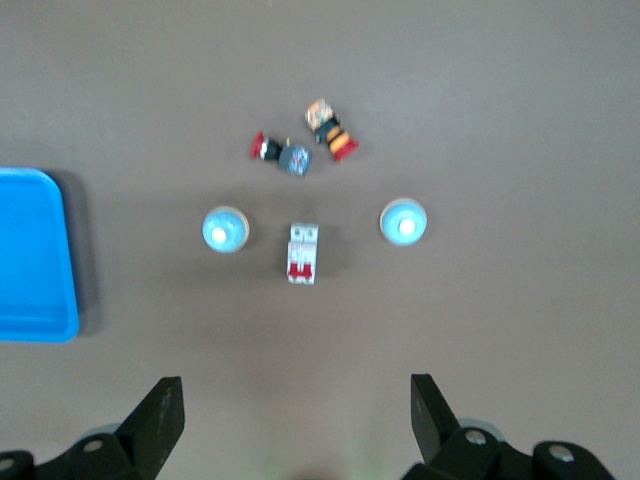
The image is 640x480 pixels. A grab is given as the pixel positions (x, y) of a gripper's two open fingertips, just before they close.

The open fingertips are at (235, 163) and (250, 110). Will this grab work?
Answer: No

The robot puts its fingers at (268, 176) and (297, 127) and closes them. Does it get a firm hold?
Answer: Yes

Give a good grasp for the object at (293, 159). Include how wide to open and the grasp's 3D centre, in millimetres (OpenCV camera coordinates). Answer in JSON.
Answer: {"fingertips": [[276, 172], [290, 134]], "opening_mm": 55, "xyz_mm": [-53, -120, 528]}

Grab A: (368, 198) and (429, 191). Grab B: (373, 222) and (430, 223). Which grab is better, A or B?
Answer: B

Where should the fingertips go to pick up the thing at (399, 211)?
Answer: [[378, 239], [425, 202]]

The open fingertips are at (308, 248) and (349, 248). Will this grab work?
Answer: No

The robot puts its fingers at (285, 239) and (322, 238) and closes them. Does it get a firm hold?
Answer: Yes

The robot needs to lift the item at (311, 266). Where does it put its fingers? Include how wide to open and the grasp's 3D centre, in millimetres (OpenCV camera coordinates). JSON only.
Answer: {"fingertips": [[282, 251], [323, 253]], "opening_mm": 56, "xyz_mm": [-26, 15, 530]}

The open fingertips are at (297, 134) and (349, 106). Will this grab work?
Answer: Yes

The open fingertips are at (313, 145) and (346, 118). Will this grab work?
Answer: Yes

